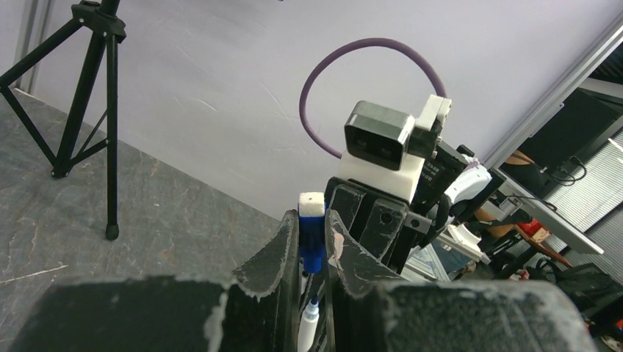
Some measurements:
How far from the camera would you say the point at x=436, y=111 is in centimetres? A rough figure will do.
21
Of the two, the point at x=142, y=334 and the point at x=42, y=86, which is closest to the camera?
point at x=142, y=334
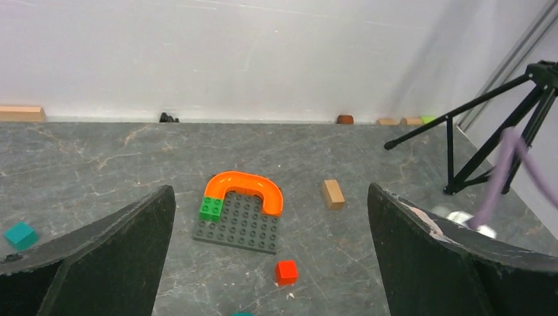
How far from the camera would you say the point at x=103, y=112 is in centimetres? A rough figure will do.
65
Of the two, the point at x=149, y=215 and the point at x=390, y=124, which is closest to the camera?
point at x=149, y=215
